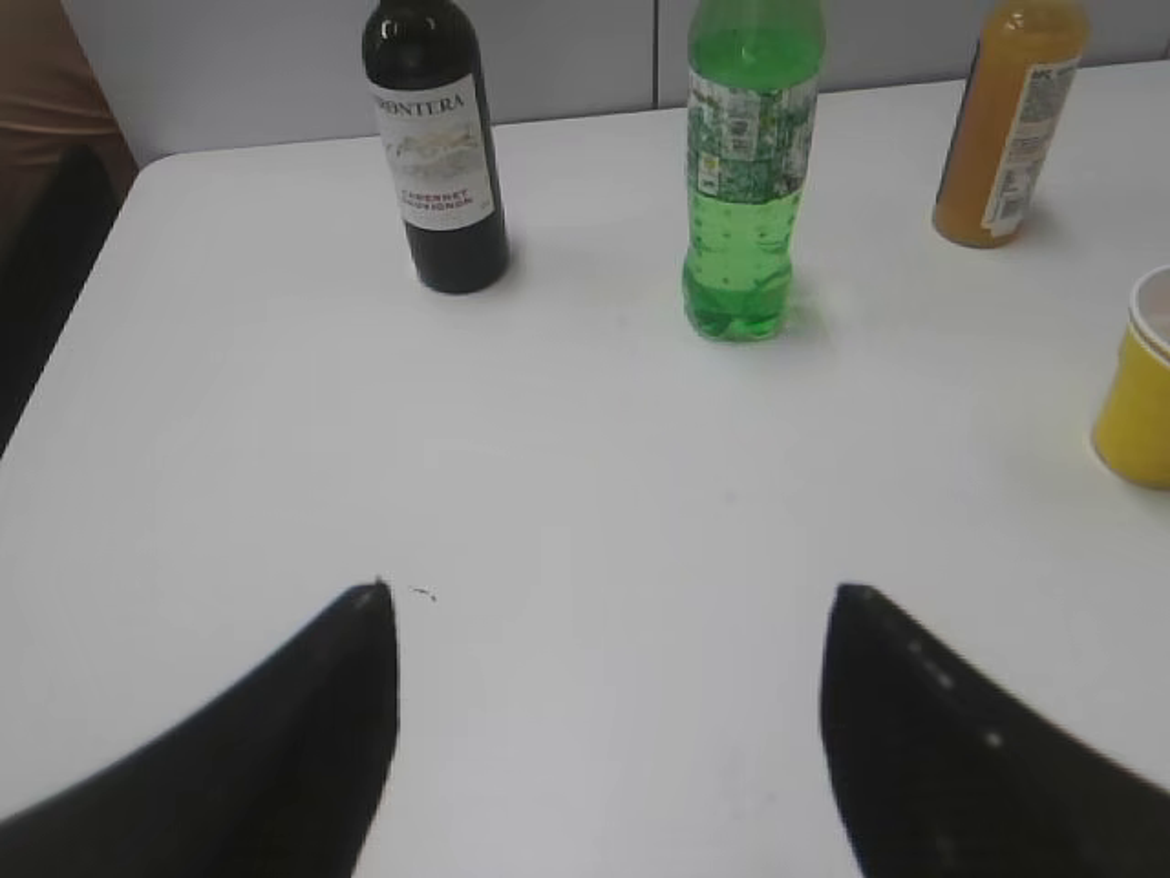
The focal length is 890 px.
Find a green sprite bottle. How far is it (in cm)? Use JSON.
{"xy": [757, 50], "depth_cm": 36.5}
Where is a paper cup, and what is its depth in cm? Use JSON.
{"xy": [1130, 438], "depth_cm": 40.2}
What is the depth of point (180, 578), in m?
0.390
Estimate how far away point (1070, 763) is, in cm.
7.7
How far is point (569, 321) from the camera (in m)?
0.503
